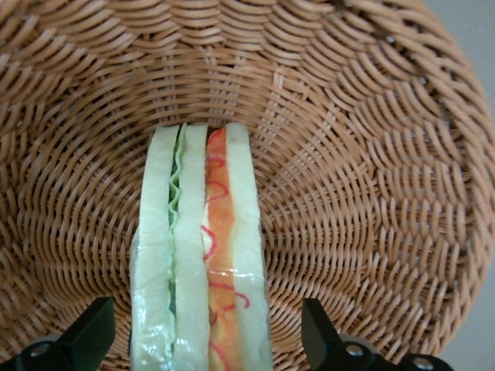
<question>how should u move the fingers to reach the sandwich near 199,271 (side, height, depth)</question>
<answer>left 0.0in; up 1.3in; back 1.5in</answer>
